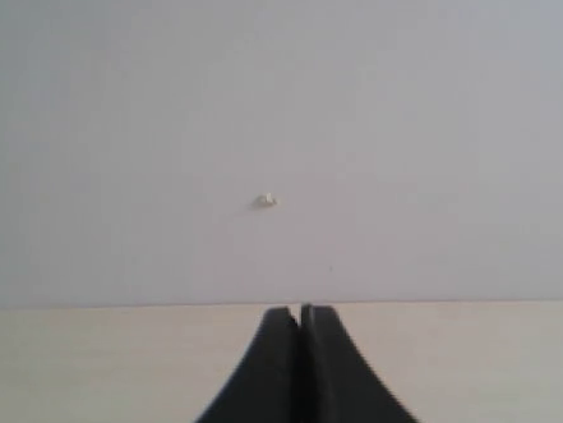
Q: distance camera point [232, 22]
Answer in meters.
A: 0.618 m
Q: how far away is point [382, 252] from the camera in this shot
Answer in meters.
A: 0.744 m
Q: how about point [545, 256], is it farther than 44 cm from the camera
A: yes
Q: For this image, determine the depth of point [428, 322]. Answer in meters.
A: 0.725 m
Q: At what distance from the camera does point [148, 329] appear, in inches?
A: 25.8 in
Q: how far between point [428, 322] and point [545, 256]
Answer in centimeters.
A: 19.0 cm
